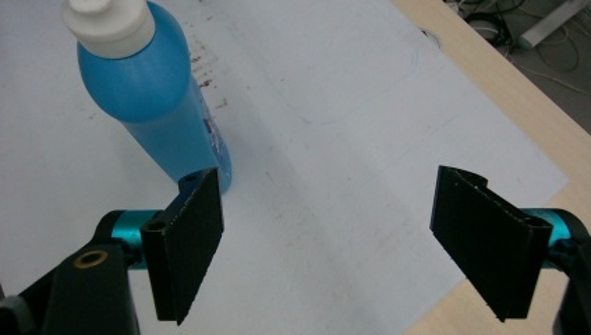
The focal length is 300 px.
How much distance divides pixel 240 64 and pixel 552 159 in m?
0.374

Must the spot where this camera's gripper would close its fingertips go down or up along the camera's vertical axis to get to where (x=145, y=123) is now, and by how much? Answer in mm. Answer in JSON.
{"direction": "up", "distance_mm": 30}

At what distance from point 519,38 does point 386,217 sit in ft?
4.277

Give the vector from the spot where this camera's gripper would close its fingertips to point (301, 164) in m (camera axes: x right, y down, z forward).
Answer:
(-0.002, -0.012, 0.189)

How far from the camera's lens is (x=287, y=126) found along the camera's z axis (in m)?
0.316

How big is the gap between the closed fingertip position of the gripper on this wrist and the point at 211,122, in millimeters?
122

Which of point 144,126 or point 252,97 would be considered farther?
point 252,97

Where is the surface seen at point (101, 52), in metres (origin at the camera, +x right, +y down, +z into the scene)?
(-0.080, -0.048, 0.124)

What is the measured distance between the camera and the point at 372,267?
0.270m

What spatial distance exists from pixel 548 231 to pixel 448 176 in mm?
31

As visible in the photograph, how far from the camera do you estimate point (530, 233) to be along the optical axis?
6.4 centimetres

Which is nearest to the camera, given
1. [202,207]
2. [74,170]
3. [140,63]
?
[202,207]

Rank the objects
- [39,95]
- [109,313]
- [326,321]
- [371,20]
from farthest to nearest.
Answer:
[371,20] > [39,95] > [326,321] > [109,313]

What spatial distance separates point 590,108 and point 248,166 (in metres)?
1.389

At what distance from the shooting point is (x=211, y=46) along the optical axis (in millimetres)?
348

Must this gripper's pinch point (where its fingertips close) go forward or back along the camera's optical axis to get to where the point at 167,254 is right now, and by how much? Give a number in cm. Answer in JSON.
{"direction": "back", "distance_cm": 4.6}

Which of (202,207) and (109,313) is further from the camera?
(202,207)

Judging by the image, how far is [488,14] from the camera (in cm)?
124.4

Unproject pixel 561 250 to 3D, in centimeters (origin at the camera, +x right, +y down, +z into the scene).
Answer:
(6.0, 1.9, 6.8)

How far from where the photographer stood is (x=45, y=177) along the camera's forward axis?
28.3 cm

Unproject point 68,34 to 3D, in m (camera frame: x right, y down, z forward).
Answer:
(-0.258, -0.153, 0.343)

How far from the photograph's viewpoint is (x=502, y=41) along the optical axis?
1.191 m

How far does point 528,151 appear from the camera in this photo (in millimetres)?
323

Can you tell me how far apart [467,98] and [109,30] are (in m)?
0.352

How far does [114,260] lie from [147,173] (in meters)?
0.252

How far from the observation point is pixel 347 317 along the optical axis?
0.255m

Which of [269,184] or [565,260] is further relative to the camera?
[269,184]
